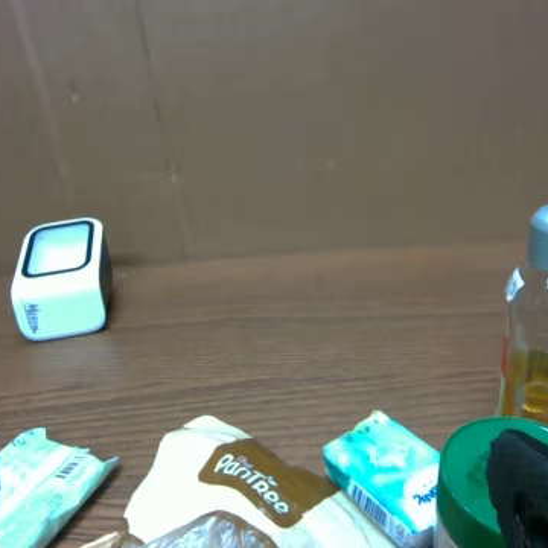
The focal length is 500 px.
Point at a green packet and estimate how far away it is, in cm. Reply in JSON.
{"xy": [52, 474], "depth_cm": 31.5}
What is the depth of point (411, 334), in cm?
44.0
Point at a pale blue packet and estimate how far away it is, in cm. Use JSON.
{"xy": [381, 461], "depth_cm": 28.6}
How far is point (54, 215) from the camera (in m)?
0.653
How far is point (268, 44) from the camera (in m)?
0.532
